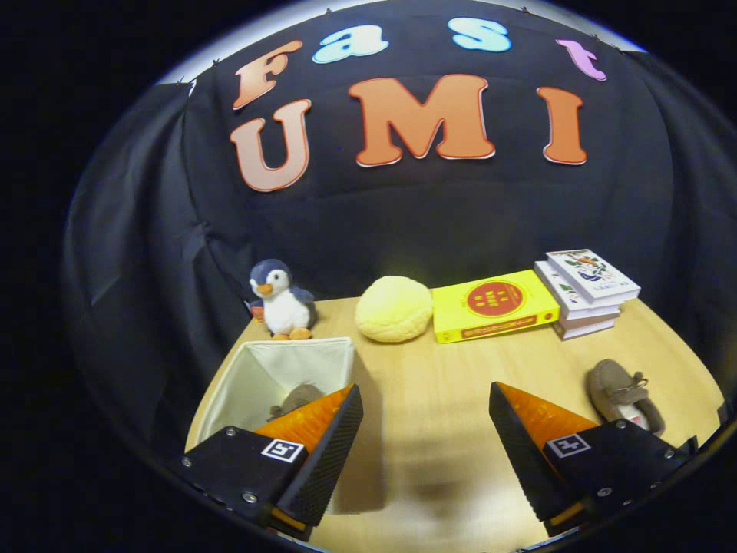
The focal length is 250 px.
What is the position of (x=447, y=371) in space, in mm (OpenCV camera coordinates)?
(138, 201, 416)

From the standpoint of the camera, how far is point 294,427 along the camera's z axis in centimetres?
9.4

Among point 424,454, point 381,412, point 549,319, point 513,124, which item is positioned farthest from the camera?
point 513,124

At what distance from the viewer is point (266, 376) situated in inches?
15.23

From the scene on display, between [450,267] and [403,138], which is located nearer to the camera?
[403,138]

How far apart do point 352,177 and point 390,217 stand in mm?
172

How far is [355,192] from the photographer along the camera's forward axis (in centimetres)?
68.2

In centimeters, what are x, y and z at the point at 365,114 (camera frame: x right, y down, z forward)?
(-3.9, -49.9, 54.8)

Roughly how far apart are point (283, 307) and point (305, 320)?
0.217 feet

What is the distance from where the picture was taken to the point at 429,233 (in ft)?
2.293

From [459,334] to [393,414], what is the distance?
227mm

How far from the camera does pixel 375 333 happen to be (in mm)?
497

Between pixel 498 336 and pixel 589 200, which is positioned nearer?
pixel 498 336

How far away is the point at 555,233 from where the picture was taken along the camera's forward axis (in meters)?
0.612

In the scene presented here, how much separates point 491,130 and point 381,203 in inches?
15.34

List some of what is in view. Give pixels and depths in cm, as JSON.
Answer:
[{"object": "open box", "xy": [275, 376], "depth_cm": 39.3}, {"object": "table", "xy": [425, 384], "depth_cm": 40.0}]

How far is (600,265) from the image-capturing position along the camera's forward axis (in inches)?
17.73

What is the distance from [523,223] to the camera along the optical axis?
62.4cm
